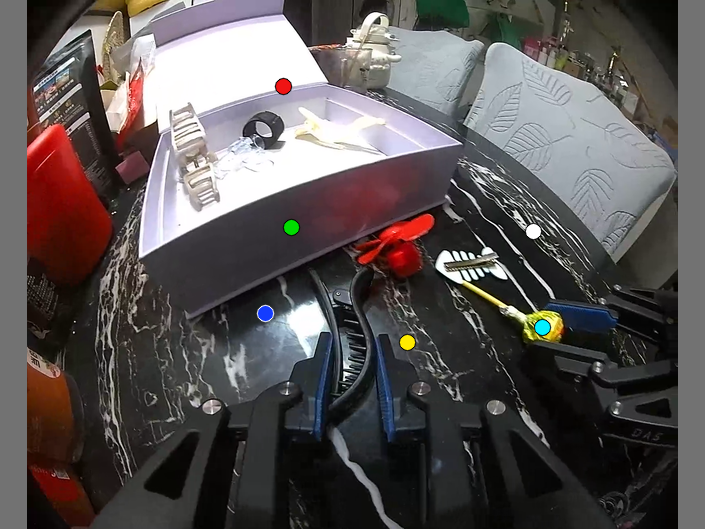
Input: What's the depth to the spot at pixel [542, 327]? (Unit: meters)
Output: 0.113 m
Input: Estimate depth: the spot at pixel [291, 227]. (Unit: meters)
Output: 0.132 m
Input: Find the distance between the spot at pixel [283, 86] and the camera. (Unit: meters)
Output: 0.238 m
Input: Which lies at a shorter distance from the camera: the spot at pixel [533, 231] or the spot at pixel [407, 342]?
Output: the spot at pixel [407, 342]
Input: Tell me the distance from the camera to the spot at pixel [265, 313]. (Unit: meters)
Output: 0.139 m
